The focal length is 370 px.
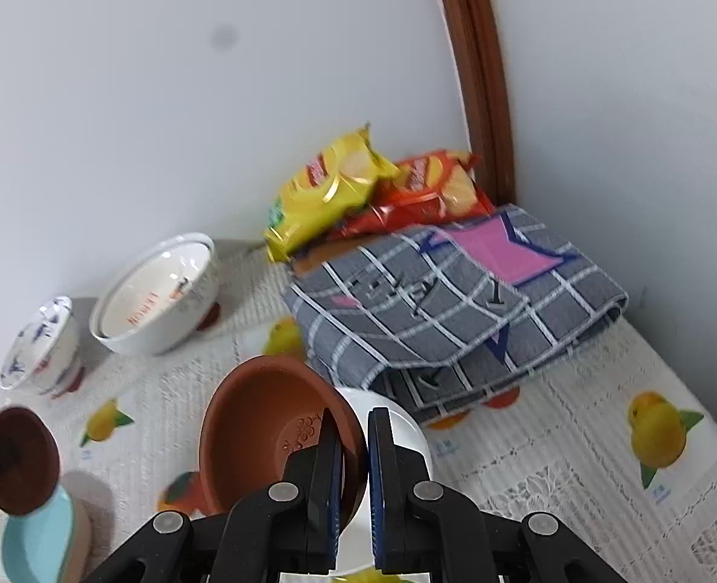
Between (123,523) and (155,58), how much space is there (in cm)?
53.7

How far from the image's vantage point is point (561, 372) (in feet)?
0.870

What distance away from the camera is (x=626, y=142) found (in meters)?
0.314

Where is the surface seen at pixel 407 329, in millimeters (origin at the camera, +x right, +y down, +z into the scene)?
(40, 31, 296)

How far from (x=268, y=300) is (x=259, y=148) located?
0.222 m

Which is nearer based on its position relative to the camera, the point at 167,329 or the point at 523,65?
the point at 167,329

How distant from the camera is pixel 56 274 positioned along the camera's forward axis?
454mm

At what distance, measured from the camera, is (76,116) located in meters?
0.357

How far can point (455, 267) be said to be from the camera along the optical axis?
0.332 meters

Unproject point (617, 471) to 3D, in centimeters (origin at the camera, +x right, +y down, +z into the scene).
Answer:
(18.5, 12.2, 19.2)

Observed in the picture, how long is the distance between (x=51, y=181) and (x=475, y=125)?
2.148ft

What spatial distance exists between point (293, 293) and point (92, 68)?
16.56 inches

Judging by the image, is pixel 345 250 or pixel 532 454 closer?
pixel 532 454

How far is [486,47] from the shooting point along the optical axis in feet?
1.431

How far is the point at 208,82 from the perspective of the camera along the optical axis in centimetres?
40.9

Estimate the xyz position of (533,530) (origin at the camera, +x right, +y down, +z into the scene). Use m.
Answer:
(0.036, 0.048, 0.058)

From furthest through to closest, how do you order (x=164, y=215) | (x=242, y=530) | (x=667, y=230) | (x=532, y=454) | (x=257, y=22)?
1. (x=164, y=215)
2. (x=257, y=22)
3. (x=667, y=230)
4. (x=532, y=454)
5. (x=242, y=530)

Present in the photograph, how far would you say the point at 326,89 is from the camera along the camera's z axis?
467mm

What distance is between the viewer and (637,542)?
0.487ft

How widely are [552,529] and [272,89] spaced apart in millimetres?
529

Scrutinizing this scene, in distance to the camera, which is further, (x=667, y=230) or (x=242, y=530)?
(x=667, y=230)

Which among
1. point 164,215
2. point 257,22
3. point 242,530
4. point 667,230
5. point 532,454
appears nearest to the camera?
point 242,530

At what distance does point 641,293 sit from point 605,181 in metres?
0.149
